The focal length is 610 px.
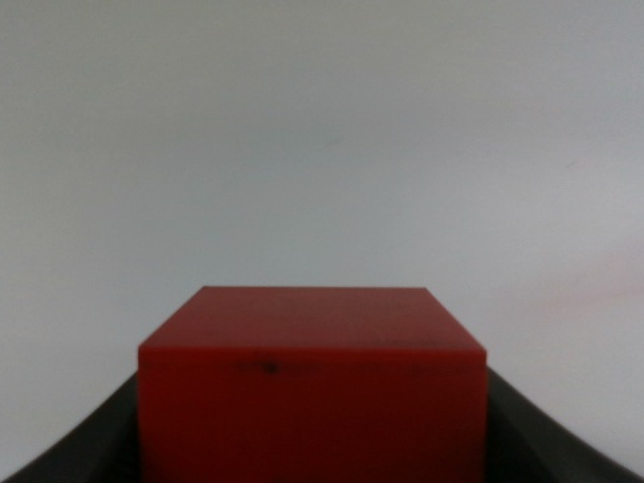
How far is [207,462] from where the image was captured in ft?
0.302

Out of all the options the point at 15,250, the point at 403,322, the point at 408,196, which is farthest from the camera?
the point at 15,250

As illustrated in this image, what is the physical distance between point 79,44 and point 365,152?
0.156 metres

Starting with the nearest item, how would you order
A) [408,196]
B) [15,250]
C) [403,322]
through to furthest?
[403,322], [408,196], [15,250]

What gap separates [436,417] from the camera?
94mm

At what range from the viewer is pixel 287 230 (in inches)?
10.84

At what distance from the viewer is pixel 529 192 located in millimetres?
263

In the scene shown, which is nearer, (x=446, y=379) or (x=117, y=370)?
(x=446, y=379)

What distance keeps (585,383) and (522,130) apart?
10.7cm

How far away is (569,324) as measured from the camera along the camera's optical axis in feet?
0.835

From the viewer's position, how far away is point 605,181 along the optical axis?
10.19 inches

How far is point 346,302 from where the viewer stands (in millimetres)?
148

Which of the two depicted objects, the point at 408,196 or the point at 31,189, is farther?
the point at 31,189

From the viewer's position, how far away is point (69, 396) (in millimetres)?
281

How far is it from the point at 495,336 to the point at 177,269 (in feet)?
0.472

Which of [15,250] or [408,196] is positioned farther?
[15,250]

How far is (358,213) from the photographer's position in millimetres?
272

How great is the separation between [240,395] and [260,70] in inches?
8.73

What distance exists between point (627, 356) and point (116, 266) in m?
0.225

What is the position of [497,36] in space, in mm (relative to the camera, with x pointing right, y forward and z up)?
(77, 272, 90)

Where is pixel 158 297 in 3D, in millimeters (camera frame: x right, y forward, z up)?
(-76, 280, -26)

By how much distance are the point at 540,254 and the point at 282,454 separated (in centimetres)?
19.5

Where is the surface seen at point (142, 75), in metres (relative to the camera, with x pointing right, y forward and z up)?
(-0.088, 0.294, 0.081)
